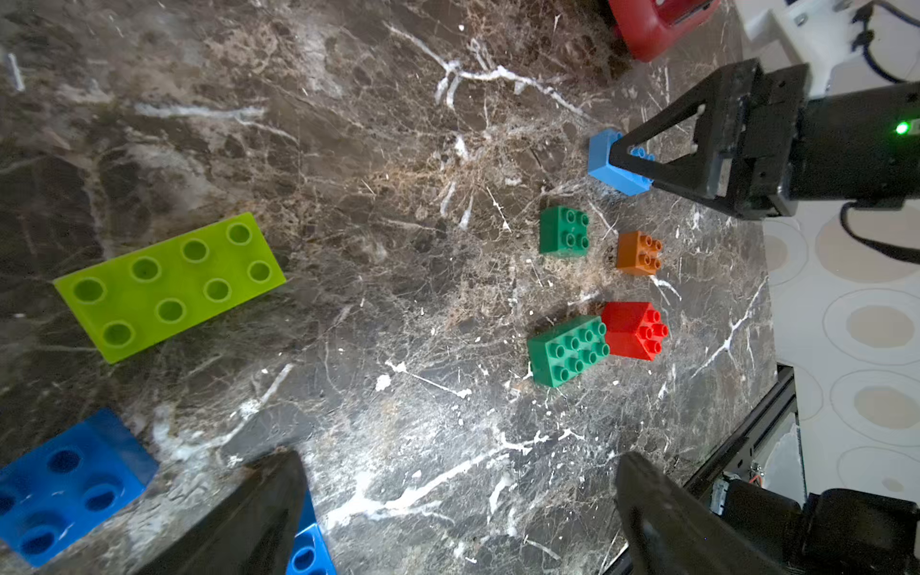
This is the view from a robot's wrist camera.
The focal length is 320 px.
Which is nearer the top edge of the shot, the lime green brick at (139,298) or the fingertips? The lime green brick at (139,298) is closer to the top edge than the fingertips.
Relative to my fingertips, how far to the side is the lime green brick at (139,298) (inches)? Estimate: 4.6 in left.
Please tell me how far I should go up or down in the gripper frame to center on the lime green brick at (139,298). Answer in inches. You'd move 1.2 in up.
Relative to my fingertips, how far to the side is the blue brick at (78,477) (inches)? Estimate: 5.0 in left.
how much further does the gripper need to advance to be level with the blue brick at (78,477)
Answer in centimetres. 0.7 cm in the pointing direction.
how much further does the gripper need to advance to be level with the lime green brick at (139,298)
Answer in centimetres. Still 4.1 cm.
